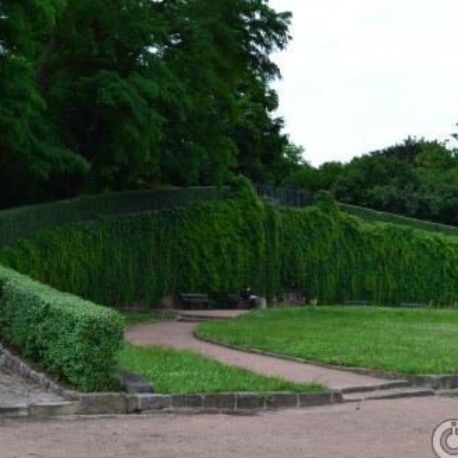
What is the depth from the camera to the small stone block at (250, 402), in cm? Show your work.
Edge pixels: (235, 401), (264, 401)
Real size across the view ≈ 35.0 cm
Apparent size = 264 - 235 = 29 px
Focal length ≈ 770 px
Depth = focal length · real size / apparent size = 770 · 35.0 / 29 = 929.3 cm
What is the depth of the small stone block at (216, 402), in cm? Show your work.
Edge pixels: (202, 401), (234, 401)
Real size across the view ≈ 38.7 cm
Apparent size = 234 - 202 = 32 px
Depth = focal length · real size / apparent size = 770 · 38.7 / 32 = 931.2 cm
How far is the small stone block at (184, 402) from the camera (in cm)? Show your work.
Edge pixels: (170, 401), (202, 401)
Real size across the view ≈ 38.0 cm
Apparent size = 202 - 170 = 32 px
Depth = focal length · real size / apparent size = 770 · 38.0 / 32 = 914.4 cm
